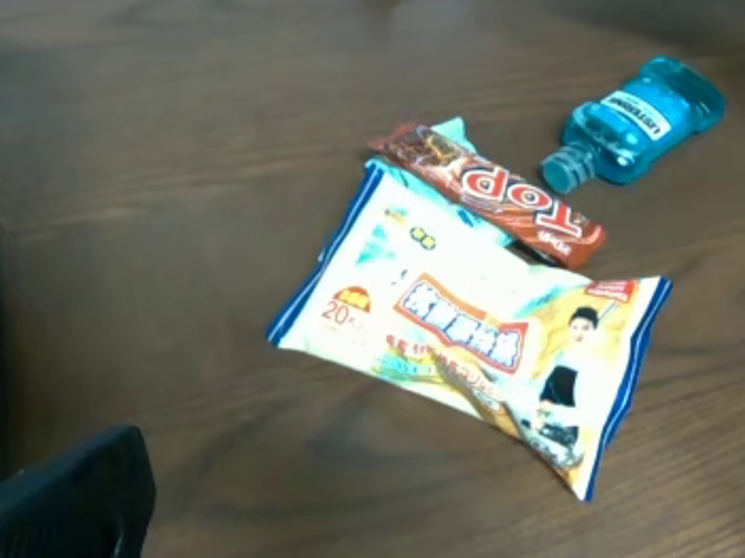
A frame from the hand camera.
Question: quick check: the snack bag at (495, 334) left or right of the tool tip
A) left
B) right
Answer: B)

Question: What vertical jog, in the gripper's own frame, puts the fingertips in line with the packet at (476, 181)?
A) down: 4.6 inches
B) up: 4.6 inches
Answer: A)

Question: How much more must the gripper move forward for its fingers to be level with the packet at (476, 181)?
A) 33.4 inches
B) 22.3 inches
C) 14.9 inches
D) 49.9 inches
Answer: C)

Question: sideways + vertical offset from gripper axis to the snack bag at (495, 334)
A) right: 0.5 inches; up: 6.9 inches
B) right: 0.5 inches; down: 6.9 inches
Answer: B)

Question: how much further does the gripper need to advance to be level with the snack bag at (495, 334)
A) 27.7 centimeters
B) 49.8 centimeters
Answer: A)

